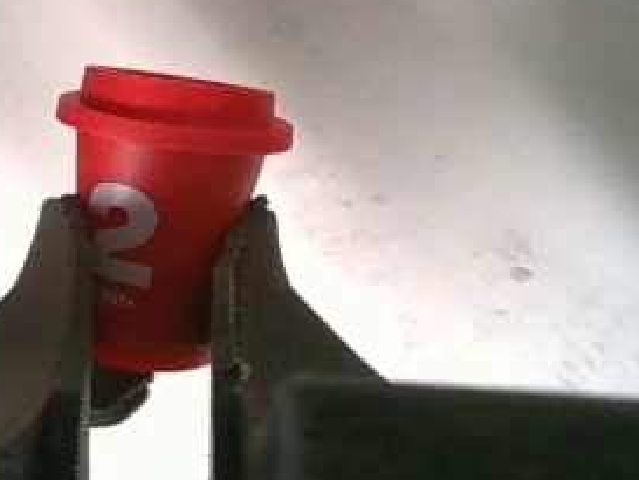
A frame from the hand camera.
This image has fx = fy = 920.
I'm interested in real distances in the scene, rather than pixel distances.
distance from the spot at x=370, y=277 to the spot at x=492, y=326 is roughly 3.2 centimetres
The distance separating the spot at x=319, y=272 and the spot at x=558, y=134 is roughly 7.1 centimetres.
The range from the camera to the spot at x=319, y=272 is 25.3 centimetres.
